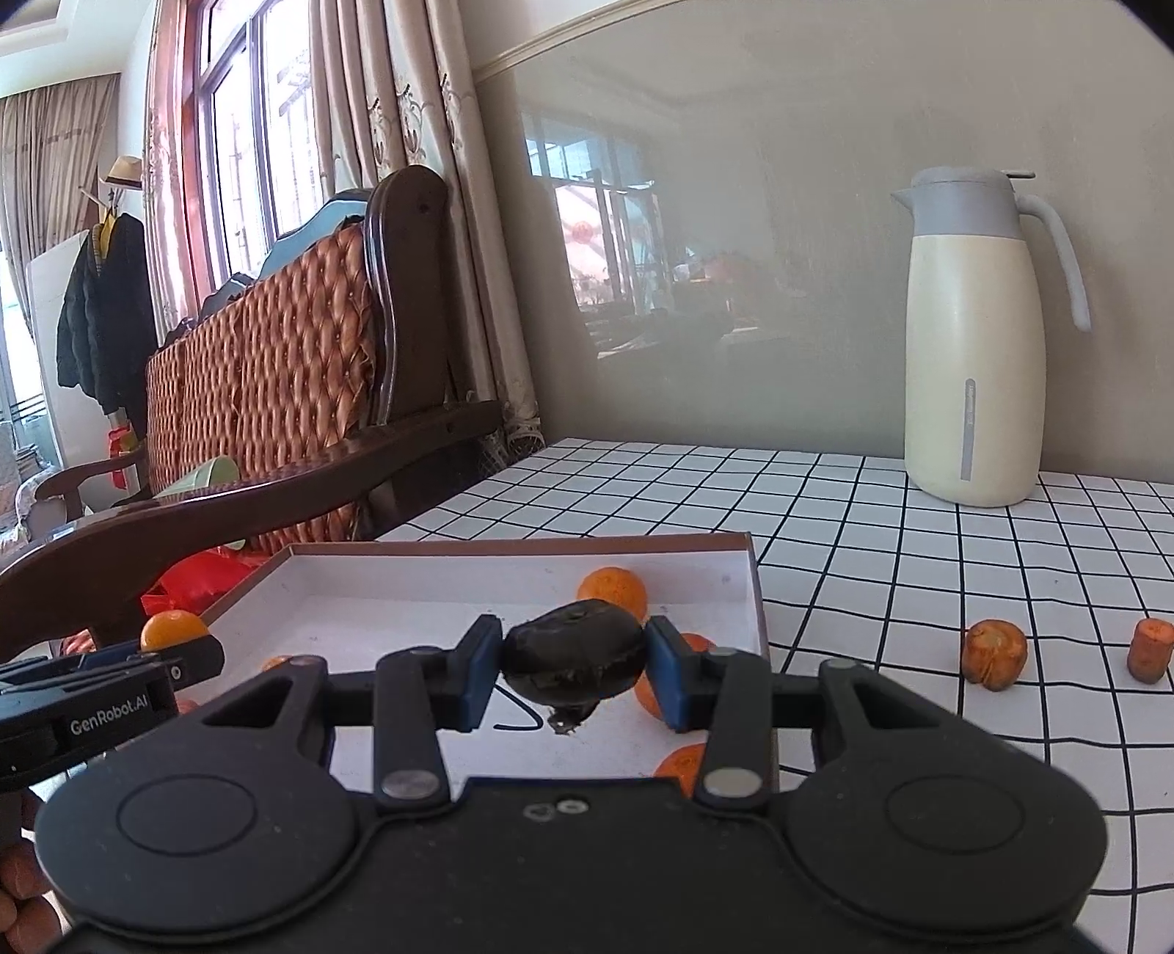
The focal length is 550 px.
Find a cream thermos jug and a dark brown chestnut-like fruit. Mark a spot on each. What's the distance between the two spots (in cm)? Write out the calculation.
Cream thermos jug: at (976, 376), depth ≈ 32.1 cm
Dark brown chestnut-like fruit: at (580, 654), depth ≈ 12.2 cm
Gap in the image plane ≈ 32.4 cm
Depth gap = 32.1 - 12.2 = 19.9 cm
Straight-line distance = √(gap in the image plane² + depth gap²) = √(32.4² + 19.9²) = 38.0 cm
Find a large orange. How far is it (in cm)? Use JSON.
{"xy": [173, 627], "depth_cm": 19.0}
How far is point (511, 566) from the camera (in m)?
0.334
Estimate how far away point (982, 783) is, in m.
0.047
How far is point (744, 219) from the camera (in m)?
0.509
